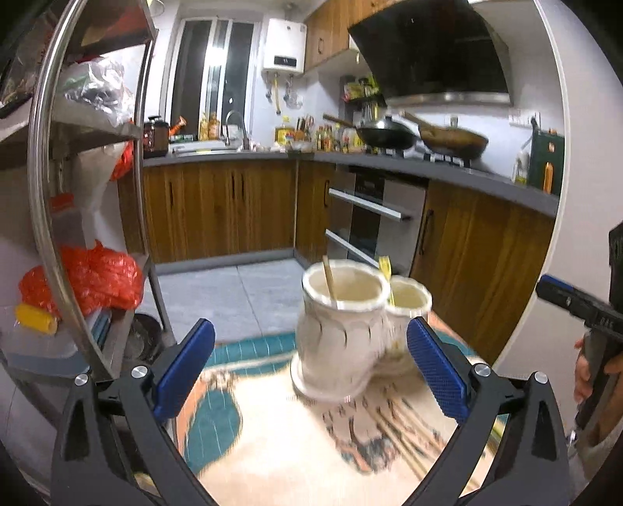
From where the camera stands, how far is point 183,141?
165.7cm

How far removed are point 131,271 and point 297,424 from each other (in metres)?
0.534

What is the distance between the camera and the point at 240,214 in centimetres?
152.7

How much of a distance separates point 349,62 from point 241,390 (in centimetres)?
188.2

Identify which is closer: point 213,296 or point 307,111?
point 213,296

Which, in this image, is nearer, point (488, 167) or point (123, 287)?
point (123, 287)

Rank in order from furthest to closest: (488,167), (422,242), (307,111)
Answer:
(307,111) > (488,167) > (422,242)

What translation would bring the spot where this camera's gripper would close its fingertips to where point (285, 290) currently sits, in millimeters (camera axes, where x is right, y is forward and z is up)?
(-136, 1307, -176)

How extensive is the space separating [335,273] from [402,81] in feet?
4.705

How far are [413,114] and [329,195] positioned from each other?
0.800 m

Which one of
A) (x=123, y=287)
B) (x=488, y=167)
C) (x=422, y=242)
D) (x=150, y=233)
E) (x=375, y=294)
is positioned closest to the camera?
(x=375, y=294)

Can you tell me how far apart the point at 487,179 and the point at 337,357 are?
54.6 cm

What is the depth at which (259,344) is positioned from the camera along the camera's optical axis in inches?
12.43

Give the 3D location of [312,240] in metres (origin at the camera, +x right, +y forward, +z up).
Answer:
(0.021, 1.489, 0.092)

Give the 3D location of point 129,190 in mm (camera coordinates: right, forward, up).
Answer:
(-1105, 1139, 402)

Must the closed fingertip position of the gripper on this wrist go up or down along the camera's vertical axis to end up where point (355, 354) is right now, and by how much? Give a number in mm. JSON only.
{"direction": "down", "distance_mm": 58}

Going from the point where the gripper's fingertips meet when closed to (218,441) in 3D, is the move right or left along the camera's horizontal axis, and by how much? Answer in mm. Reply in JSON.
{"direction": "left", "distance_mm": 96}

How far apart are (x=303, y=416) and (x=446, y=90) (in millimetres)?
1439

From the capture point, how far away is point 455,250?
595 millimetres

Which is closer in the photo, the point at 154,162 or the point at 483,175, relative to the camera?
the point at 483,175

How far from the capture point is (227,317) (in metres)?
1.157

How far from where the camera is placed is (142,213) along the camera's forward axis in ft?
2.139

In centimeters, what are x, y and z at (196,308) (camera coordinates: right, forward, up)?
(-61.1, 118.8, -29.3)

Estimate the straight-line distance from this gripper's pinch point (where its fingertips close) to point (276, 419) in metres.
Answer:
0.181

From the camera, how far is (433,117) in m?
1.096

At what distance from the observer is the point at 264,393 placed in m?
0.256

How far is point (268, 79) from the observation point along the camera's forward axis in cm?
165.5
